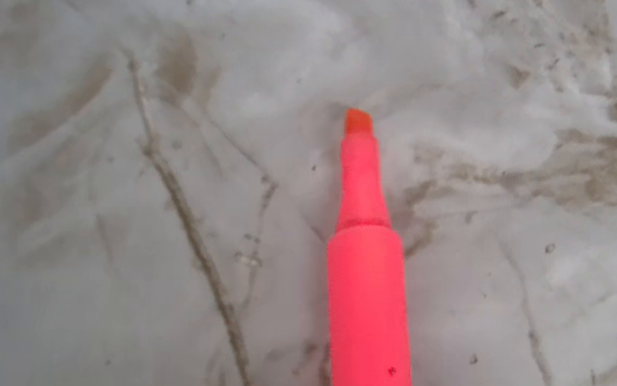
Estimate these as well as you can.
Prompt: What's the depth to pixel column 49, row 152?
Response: It's 12 cm away.

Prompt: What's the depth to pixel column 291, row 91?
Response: It's 12 cm away.

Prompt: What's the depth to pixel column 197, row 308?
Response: It's 11 cm away.

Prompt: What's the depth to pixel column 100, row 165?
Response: It's 12 cm away.

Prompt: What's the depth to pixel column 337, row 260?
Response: It's 10 cm away.

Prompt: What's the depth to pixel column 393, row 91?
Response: It's 12 cm away.

